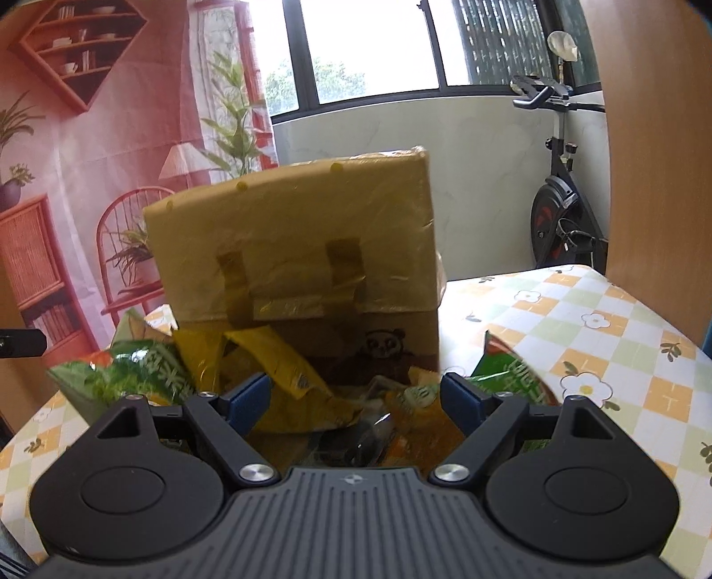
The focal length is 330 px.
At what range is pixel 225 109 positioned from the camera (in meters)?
1.19

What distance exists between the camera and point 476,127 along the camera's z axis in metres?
1.48

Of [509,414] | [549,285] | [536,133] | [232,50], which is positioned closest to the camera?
[509,414]

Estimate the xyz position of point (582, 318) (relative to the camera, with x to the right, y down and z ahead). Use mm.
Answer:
(306, 35, 361)

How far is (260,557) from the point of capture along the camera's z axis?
3.4 centimetres

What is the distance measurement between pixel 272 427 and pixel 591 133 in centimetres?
171.5

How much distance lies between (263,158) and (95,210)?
0.82 meters

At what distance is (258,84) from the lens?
130.8 cm

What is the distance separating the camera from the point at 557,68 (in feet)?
4.22

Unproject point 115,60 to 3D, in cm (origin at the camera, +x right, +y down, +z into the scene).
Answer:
(-84.8, -82.6, 72.0)

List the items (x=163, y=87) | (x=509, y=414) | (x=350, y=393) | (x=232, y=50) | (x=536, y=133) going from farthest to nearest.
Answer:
(x=536, y=133)
(x=232, y=50)
(x=163, y=87)
(x=350, y=393)
(x=509, y=414)

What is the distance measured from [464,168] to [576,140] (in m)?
0.64

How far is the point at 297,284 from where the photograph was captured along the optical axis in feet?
0.97

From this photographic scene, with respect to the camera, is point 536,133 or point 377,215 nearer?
point 377,215

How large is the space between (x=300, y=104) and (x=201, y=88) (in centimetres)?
69.8

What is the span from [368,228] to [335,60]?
1790 mm

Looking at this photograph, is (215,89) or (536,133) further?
(536,133)

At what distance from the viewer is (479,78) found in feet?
4.97

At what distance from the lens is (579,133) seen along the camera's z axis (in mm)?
1203

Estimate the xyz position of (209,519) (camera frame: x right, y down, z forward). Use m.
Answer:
(-0.023, 0.037, 0.040)

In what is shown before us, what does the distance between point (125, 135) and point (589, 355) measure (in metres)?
1.33

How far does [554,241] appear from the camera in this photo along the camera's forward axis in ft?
4.05

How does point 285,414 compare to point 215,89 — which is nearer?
point 285,414
